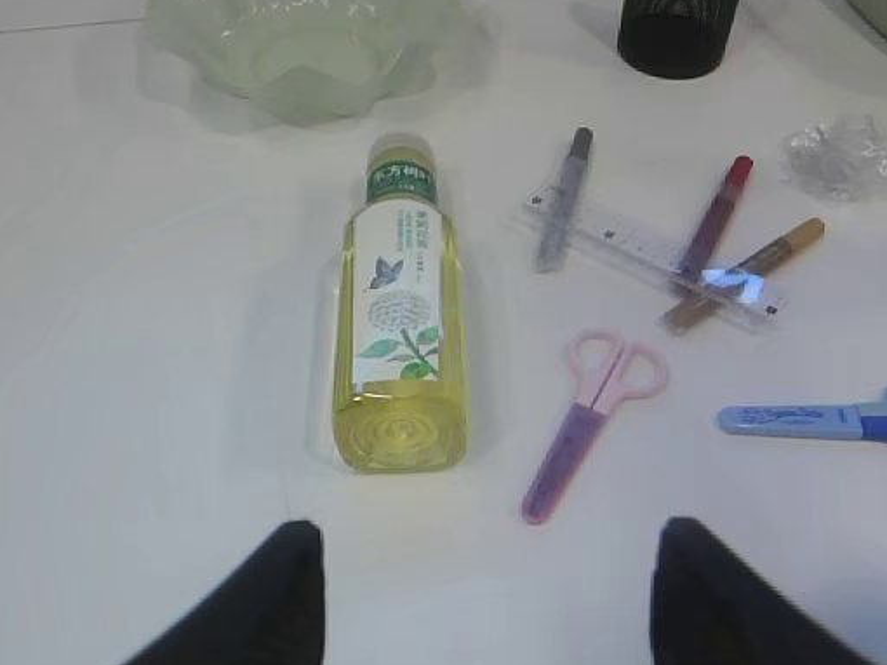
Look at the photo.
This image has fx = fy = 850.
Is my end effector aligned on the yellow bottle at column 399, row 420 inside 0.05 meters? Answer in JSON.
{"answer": false}
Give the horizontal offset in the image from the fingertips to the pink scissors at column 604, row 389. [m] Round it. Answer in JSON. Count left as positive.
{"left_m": -0.06}
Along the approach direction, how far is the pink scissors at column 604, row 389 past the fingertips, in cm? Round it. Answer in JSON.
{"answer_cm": 31}
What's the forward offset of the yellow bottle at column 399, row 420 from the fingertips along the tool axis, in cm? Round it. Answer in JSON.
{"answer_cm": 24}
